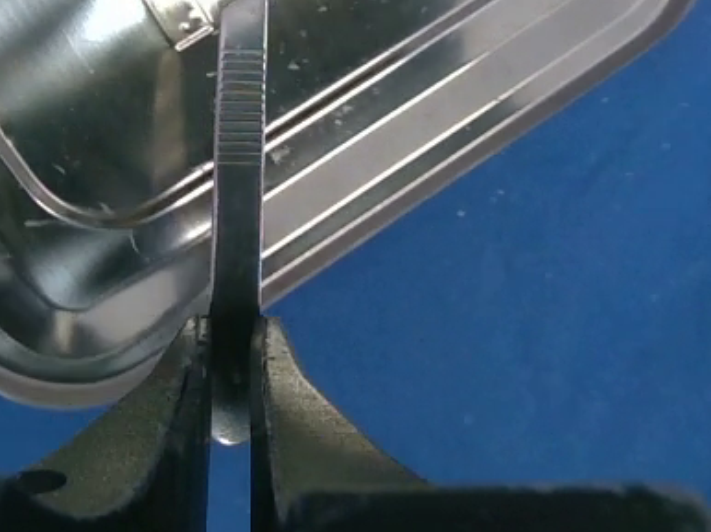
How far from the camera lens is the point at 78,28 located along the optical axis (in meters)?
0.165

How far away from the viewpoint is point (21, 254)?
0.575 feet

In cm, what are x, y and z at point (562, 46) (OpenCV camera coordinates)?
(6.2, -6.6, 21.8)

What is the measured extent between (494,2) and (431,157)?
0.048 m

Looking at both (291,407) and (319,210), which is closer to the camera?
(291,407)

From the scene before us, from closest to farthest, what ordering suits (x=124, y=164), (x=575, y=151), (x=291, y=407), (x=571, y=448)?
(x=291, y=407)
(x=124, y=164)
(x=575, y=151)
(x=571, y=448)

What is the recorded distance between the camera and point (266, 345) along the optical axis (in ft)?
0.400

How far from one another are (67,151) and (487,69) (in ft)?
0.396

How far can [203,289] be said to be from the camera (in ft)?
0.646

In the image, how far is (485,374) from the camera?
0.796ft

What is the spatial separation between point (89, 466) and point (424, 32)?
0.526 feet

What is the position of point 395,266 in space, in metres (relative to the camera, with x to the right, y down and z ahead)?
(0.011, 0.000, 0.220)

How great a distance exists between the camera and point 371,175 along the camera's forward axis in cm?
20.7

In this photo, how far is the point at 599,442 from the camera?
0.266 meters

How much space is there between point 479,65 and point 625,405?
13.4 centimetres

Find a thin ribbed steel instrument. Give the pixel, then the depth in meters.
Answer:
(233,70), 0.136 meters

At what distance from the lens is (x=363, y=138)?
0.665 ft

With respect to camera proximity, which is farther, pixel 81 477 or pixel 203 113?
pixel 203 113
